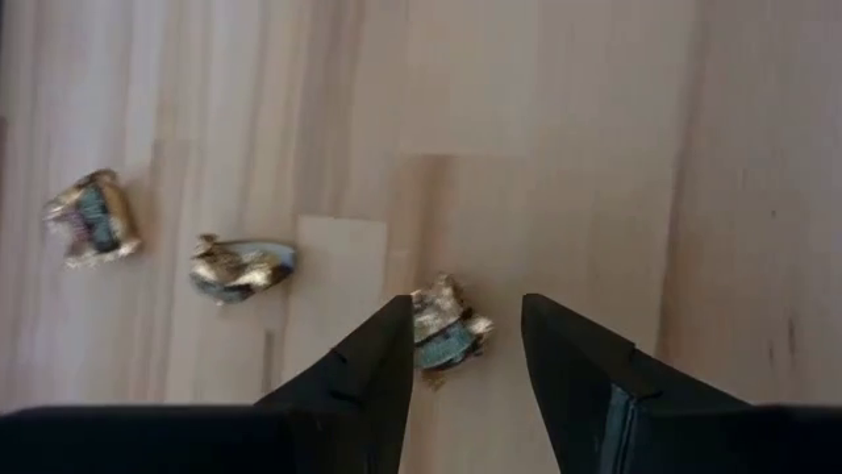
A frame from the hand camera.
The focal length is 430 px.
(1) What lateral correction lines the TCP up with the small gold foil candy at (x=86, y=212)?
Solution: 6.8 in left.
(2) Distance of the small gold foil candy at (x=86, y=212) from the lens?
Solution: 8.0 in.
